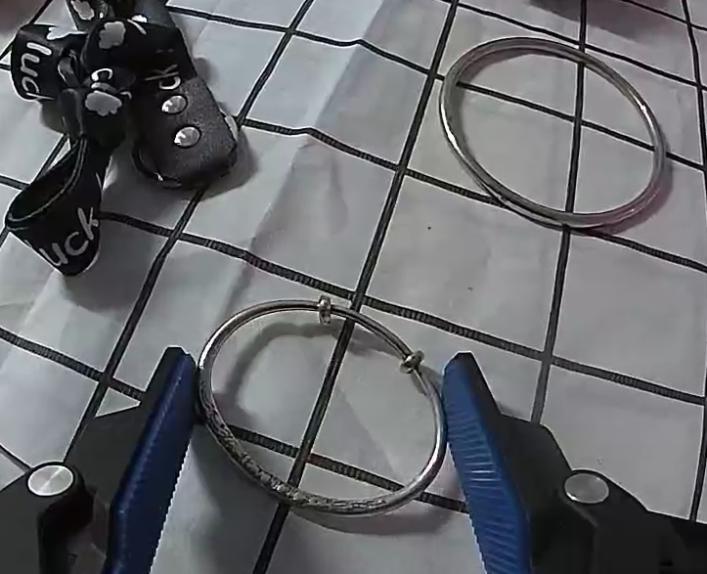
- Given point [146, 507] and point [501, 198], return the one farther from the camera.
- point [501, 198]
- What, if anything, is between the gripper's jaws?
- A silver-coloured bangle with two small rings on it is between the jaws.
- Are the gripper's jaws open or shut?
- Open, spread apart
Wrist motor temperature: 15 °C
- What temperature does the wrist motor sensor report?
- The wrist motor sensor reports 15 °C.
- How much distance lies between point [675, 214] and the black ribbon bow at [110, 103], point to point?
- 15.7 cm
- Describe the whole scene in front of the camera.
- Two silver-coloured bangles lie on a white cloth with a black grid pattern, one of them between a gripper's blue and black jaws. At the upper left is a black strap item with white lettering, flower-like shapes and metal studs.
